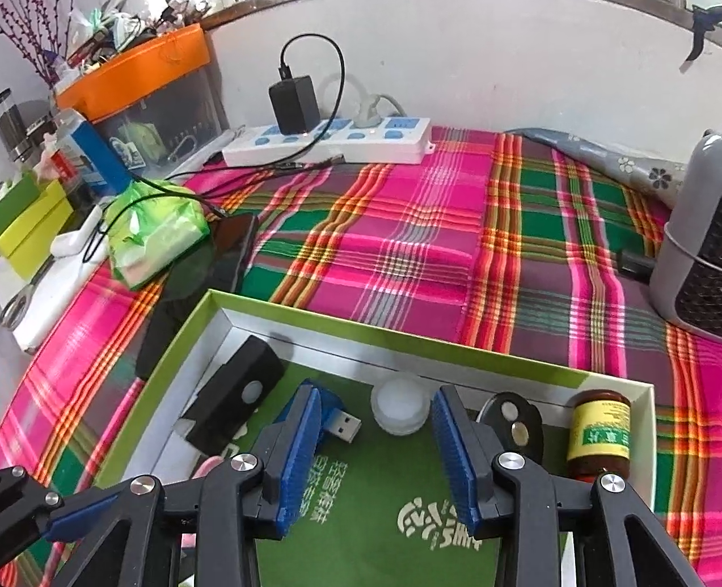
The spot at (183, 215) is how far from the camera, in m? 0.267
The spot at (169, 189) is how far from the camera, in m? 0.293
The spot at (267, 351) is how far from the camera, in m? 0.168
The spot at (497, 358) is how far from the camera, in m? 0.142
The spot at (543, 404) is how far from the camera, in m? 0.147
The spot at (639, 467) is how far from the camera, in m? 0.100
